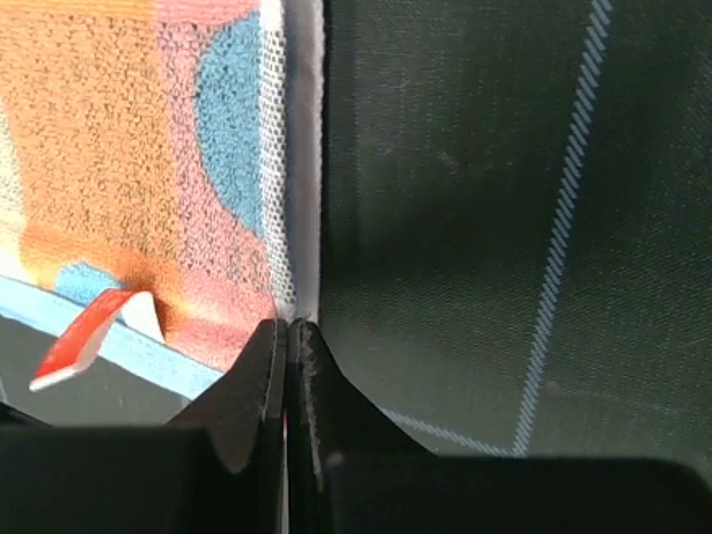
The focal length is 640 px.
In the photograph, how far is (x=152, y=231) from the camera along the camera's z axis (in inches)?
6.46

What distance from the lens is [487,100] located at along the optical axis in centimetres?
11.9

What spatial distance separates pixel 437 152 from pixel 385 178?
0.013 meters

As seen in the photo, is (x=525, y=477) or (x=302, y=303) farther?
(x=302, y=303)

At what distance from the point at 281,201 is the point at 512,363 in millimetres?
62

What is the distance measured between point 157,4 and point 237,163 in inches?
1.51

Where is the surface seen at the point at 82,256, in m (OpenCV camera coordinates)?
(-0.081, -0.003, 0.183)

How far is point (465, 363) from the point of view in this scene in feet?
0.488

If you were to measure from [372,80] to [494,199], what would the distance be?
0.111 feet

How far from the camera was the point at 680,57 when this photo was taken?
104 mm

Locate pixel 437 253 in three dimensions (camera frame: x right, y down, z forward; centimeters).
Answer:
(1.7, -0.3, 13.9)

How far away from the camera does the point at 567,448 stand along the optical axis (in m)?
0.147

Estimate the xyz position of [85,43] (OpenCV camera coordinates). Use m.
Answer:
(-0.065, -0.054, 0.147)

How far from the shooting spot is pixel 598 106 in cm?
11.2

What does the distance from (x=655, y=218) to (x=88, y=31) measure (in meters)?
0.128

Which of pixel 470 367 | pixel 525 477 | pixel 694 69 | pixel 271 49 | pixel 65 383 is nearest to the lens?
pixel 525 477

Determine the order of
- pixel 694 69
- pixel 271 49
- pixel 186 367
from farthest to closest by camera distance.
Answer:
pixel 186 367, pixel 271 49, pixel 694 69

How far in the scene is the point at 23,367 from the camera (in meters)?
0.247

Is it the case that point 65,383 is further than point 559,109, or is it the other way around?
point 65,383

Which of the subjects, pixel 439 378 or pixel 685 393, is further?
pixel 439 378

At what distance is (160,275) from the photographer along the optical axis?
0.170 metres

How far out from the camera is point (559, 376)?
0.457 feet

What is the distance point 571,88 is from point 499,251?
0.114 feet
